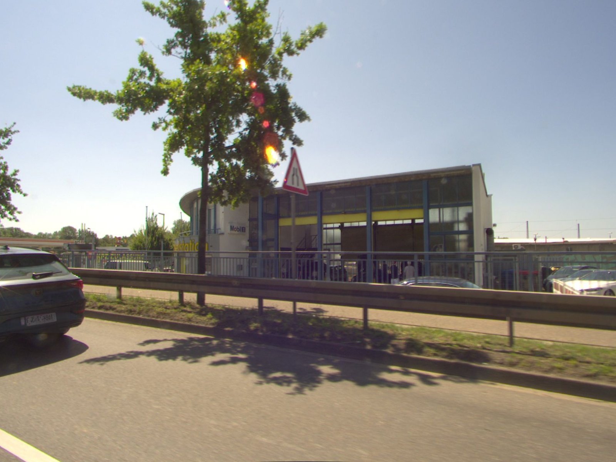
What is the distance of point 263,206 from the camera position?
22887 mm

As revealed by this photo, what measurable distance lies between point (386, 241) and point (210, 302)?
78.0ft

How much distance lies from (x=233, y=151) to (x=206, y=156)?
89cm

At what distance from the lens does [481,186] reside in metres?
19.0

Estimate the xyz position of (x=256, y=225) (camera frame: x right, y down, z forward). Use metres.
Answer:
(-3.44, -0.34, 25.23)

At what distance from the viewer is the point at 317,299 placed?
228 inches

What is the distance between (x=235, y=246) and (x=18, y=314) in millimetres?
19427

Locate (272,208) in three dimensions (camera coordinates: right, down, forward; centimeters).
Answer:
(-243, -146, 2615)

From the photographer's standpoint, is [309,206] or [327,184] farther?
[309,206]

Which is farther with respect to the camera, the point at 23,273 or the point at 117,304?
the point at 117,304

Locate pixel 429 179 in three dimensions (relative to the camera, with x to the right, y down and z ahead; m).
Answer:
(6.35, -2.57, 19.85)

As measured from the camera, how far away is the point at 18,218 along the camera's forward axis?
15380mm

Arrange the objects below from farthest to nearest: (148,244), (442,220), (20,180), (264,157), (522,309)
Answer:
(148,244)
(442,220)
(20,180)
(264,157)
(522,309)

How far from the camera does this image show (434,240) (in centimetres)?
1953

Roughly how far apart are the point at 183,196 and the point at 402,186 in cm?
1517

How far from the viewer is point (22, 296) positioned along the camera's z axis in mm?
4692

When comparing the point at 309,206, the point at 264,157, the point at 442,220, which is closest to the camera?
the point at 264,157

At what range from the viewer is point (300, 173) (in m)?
6.54

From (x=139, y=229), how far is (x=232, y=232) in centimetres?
2136

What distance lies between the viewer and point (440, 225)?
19.6 m

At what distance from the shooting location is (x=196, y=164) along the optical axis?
8458 millimetres

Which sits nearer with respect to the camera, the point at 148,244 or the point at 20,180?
the point at 20,180

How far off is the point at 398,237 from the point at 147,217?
22566 mm
